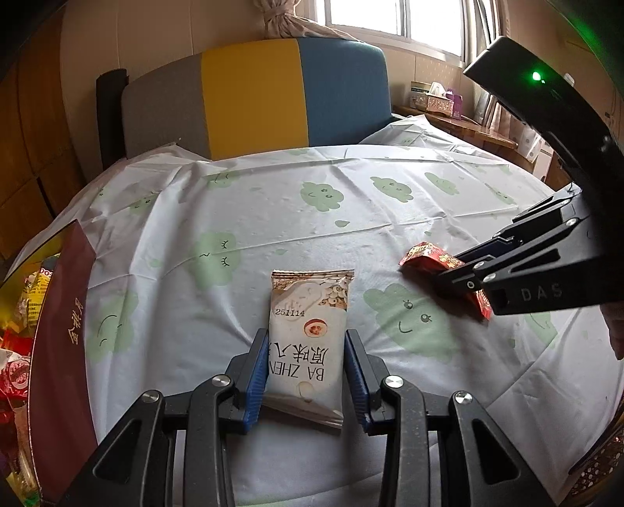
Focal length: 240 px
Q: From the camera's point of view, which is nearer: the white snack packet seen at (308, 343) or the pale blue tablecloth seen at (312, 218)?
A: Of the white snack packet seen at (308, 343) and the pale blue tablecloth seen at (312, 218), nearest the camera position is the white snack packet.
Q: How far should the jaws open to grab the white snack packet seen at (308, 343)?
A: Side to side, the width of the white snack packet seen at (308, 343) is about 3.5cm.
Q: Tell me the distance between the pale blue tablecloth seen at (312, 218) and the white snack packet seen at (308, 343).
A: A straight line from the pale blue tablecloth seen at (312, 218) to the white snack packet seen at (308, 343) would be 13.3cm long.
